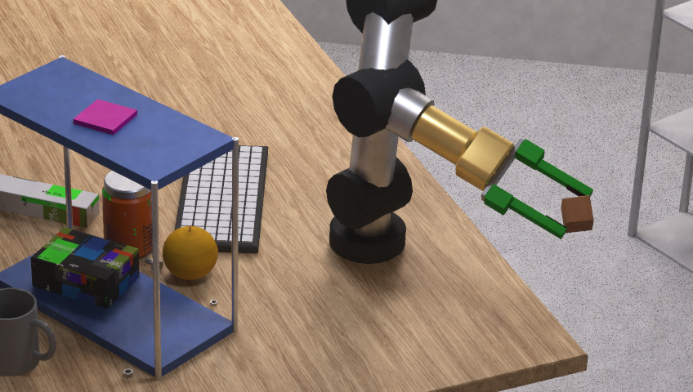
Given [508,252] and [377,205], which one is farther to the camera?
[508,252]

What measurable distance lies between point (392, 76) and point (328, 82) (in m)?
0.754

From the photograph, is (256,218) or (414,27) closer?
(256,218)

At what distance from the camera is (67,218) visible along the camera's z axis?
3186 mm

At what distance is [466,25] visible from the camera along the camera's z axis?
534.9cm

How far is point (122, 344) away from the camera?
296.9 cm

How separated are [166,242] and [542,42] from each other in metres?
2.401

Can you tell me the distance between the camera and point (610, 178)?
4895mm

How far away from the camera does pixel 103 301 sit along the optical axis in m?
3.036

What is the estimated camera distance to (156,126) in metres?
2.883

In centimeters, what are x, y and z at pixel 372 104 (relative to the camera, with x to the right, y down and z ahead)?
(3.5, -12.6, 288.9)

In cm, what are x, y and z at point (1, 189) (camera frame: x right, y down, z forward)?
(-53.4, -0.9, 326.8)

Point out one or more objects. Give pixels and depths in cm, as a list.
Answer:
- jar (127, 212): 312.9 cm
- box (85, 267): 303.8 cm

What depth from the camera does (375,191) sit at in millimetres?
3135

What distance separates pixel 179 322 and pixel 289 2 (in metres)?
1.964

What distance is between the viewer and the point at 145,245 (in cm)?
317.0

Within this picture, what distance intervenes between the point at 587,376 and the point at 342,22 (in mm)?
1488

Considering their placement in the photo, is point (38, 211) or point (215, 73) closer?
point (38, 211)
